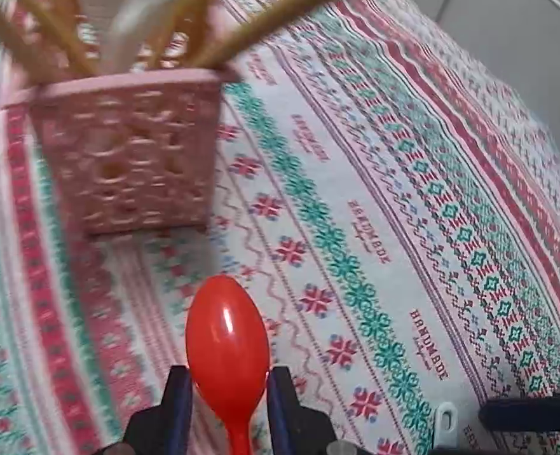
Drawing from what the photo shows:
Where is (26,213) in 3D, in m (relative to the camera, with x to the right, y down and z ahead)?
(-0.128, -0.011, 0.170)

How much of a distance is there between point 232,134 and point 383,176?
0.09 m

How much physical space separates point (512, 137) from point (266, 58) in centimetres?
21.8

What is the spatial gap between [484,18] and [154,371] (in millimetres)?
949

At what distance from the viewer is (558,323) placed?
0.687ft

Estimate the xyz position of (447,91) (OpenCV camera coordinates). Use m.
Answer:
(0.146, -0.120, 0.303)

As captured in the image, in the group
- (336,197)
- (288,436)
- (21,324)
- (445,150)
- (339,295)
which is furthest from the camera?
(445,150)

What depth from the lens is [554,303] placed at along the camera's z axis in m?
0.22

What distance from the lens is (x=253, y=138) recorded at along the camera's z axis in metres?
0.23

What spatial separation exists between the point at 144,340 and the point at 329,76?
0.734ft

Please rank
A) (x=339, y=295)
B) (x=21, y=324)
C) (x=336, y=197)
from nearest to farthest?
1. (x=21, y=324)
2. (x=339, y=295)
3. (x=336, y=197)

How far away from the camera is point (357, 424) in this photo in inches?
6.06

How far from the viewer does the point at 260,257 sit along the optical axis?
18.6 centimetres

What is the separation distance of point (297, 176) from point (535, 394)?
0.632ft

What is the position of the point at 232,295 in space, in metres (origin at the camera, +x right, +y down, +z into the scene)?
(-0.016, 0.022, 0.128)

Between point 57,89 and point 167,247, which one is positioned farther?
point 167,247

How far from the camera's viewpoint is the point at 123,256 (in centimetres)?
17.0

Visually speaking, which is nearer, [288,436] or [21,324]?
[288,436]

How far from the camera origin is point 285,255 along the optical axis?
0.19 meters

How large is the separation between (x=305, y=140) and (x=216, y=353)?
15.4 centimetres

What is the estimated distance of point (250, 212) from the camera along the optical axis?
0.20 meters

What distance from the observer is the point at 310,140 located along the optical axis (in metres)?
0.23

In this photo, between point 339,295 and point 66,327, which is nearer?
point 66,327
